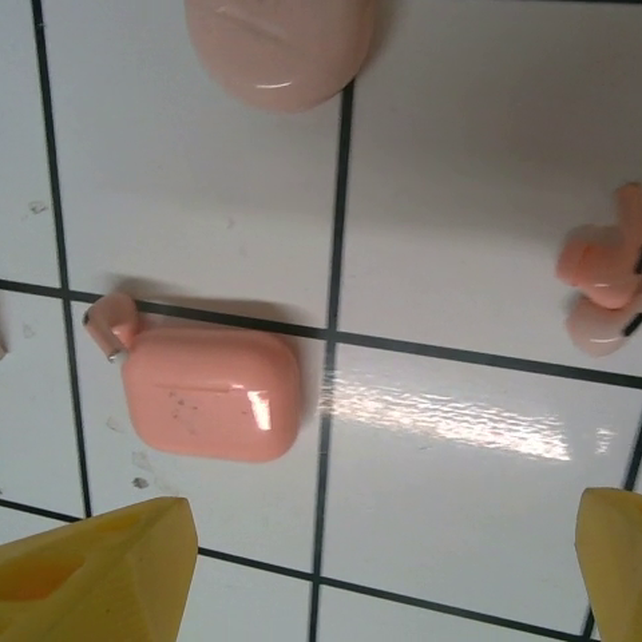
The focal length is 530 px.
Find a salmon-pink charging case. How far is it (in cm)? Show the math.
Pixel: (213, 393)
Edges: (170, 451), (203, 328)
Apparent span = sqrt((203 - 170)^2 + (451 - 328)^2) = 127 px
Actual span ≈ 4.3 cm
Distance = focal length * actual span / apparent span = 530 * 4.3 / 127 = 17.9 cm
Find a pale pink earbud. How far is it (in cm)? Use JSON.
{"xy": [602, 260], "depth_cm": 14.0}
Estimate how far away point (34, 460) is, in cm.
21.6
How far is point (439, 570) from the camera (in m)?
0.19
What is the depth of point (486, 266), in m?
0.15
